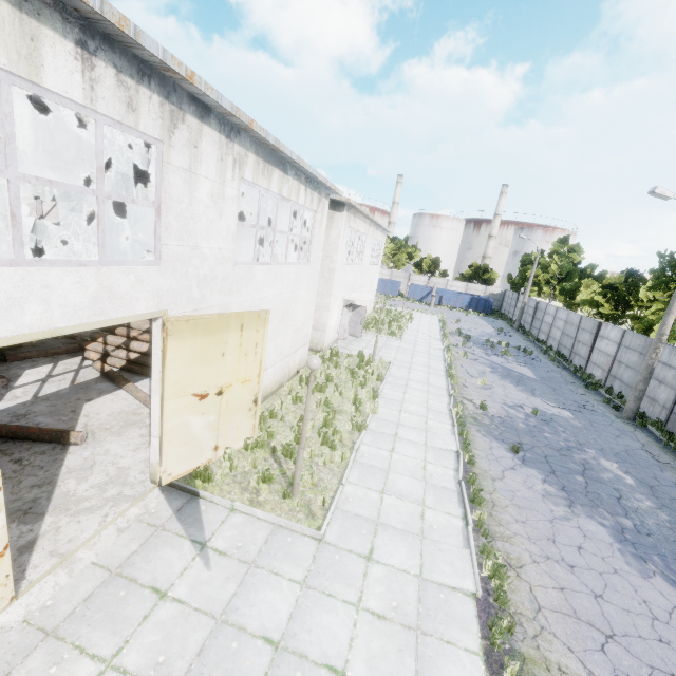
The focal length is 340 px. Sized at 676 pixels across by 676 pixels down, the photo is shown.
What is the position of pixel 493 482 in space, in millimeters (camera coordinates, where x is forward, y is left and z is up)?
(9719, -4480, -4146)

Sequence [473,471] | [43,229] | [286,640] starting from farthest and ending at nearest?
[43,229] → [473,471] → [286,640]

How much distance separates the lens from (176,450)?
24.7 feet

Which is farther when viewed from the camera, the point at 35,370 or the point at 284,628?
the point at 35,370

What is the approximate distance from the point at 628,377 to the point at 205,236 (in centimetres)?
2300

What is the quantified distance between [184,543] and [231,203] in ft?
23.6

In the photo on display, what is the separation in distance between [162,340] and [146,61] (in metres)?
4.53

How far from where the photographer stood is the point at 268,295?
10.8 meters

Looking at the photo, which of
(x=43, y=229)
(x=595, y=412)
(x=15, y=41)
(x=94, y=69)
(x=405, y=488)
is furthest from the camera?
(x=43, y=229)

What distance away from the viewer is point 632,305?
28.2 metres

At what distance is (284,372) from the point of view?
44.9ft

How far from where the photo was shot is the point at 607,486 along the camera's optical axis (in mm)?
10430

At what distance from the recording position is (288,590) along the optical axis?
5785mm

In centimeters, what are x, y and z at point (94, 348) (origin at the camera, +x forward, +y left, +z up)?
(1273, 917, -38)

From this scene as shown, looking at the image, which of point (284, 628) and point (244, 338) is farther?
point (244, 338)

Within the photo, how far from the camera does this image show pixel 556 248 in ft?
131

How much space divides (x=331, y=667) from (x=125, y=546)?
4.06 meters

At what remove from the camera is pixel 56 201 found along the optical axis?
18000mm

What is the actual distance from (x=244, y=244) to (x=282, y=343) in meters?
5.84

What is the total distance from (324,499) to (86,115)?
26.2 feet

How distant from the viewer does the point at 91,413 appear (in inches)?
384

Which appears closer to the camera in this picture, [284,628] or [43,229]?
[284,628]

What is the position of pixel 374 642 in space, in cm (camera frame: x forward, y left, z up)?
(522, -56, -471)
